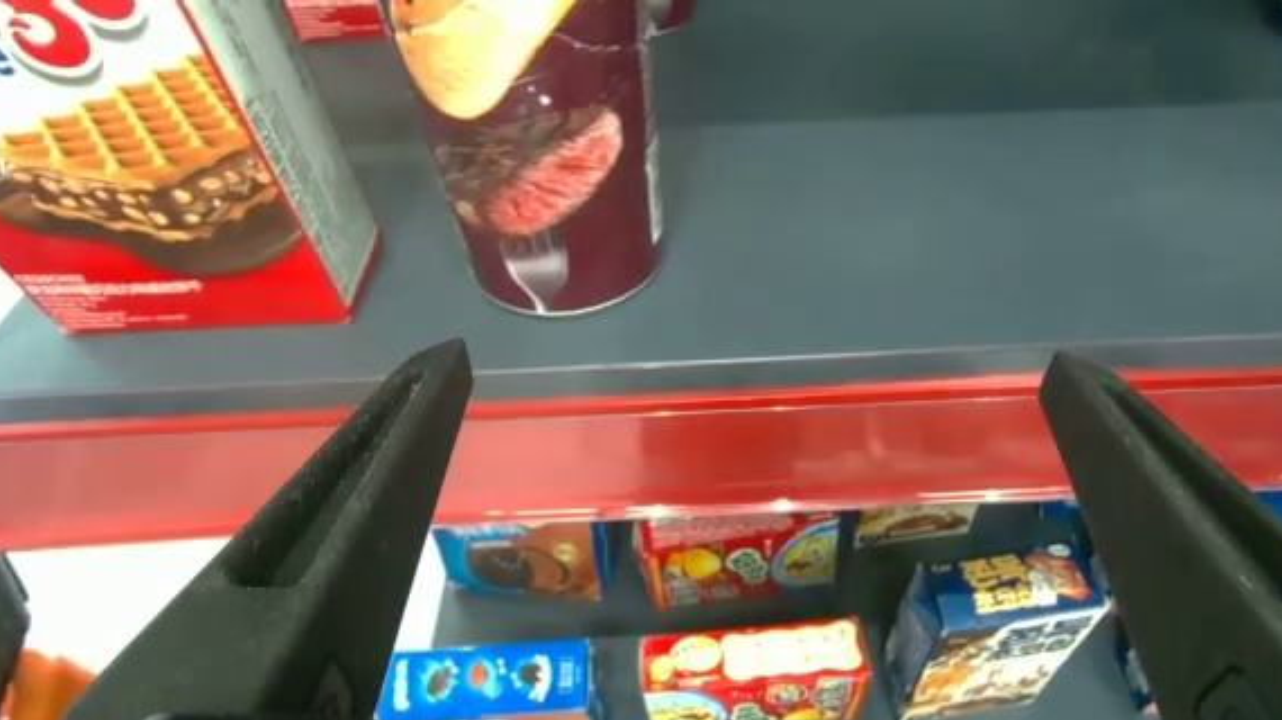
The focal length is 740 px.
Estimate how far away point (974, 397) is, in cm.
20.8
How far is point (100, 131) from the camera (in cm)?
17.5
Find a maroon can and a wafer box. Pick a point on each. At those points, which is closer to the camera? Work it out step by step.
Maroon can: at (525, 66), depth ≈ 16.8 cm
Wafer box: at (174, 214), depth ≈ 19.4 cm
Compare the depths: 16.8 < 19.4
Answer: maroon can
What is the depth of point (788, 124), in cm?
28.4
